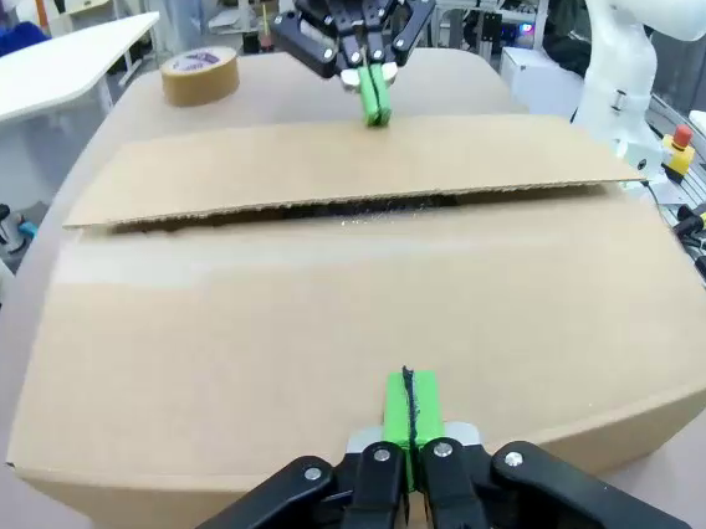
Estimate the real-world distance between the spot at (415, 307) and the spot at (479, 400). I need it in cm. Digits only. 4.9
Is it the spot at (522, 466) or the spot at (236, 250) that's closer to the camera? spot at (522, 466)
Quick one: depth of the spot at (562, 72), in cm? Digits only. 167.6
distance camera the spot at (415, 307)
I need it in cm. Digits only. 19.0
